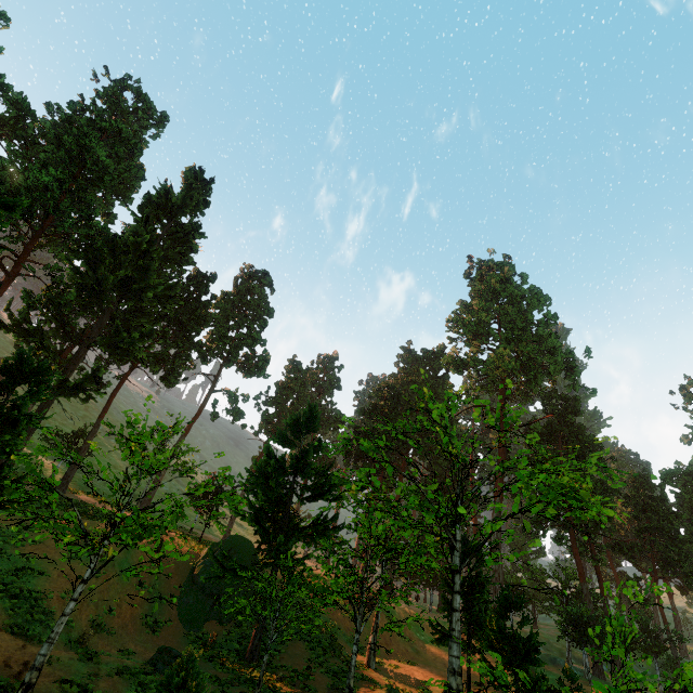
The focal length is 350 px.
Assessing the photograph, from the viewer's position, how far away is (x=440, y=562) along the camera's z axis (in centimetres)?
5038

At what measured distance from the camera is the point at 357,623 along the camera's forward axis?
13617mm

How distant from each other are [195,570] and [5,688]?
13.6 meters

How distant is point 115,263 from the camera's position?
1153 inches

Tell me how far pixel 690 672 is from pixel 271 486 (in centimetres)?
1967

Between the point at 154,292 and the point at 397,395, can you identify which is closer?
the point at 154,292

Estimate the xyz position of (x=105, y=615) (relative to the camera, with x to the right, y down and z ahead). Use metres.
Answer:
(-11.81, 13.19, 16.98)

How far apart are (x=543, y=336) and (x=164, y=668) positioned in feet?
170

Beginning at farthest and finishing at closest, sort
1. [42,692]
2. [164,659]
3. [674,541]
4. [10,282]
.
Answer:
1. [674,541]
2. [10,282]
3. [164,659]
4. [42,692]

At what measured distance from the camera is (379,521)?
50.2 ft

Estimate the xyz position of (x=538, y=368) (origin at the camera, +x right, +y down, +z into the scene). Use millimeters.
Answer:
(24961, 2883, 45000)

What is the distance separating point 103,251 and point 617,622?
33814mm

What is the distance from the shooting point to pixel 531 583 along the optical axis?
58500 millimetres

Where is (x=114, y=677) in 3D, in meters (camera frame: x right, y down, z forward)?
(-7.91, 11.27, 11.80)

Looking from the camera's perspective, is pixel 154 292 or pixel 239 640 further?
pixel 154 292

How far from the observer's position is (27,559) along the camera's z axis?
1641 cm

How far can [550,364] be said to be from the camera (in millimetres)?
42250

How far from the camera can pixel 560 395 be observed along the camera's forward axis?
4800 cm

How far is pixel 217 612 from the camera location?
20969 mm

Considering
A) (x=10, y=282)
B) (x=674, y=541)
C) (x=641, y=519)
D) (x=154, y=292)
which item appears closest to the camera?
(x=10, y=282)

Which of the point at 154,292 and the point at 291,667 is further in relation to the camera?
the point at 154,292

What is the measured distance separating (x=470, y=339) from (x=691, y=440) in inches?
1333

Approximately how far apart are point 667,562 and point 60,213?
7360cm
